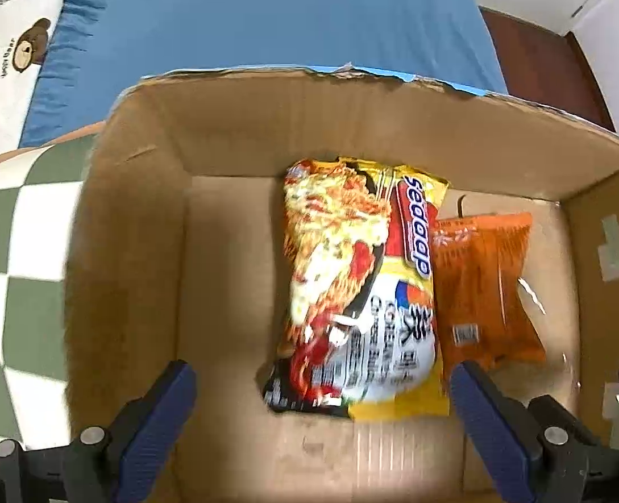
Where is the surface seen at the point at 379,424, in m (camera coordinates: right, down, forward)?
(0.044, 0.108, 0.197)

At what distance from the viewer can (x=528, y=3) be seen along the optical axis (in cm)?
113.9

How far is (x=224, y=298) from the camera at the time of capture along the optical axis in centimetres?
21.2

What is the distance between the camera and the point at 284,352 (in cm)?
18.1

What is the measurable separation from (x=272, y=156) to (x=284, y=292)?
0.271 ft

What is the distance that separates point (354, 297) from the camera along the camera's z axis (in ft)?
0.60

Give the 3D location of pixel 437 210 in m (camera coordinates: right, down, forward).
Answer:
(0.086, -0.028, 0.225)

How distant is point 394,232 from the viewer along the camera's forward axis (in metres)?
0.19

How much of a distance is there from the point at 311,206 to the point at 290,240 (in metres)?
0.02

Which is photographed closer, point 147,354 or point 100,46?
point 147,354

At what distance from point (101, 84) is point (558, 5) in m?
1.96

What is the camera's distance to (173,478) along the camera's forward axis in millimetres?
175

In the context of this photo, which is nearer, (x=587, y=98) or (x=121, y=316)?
(x=121, y=316)

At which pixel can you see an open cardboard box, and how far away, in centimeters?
(132, 243), 15.8 centimeters

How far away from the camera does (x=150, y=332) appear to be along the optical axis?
0.17 metres

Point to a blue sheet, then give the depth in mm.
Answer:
(263, 10), 641 mm

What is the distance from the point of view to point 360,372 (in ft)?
0.59

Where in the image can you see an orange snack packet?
(482, 289)

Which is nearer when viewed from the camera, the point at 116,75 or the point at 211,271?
the point at 211,271

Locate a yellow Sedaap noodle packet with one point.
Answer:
(360,289)

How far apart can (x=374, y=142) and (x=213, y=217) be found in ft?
0.37
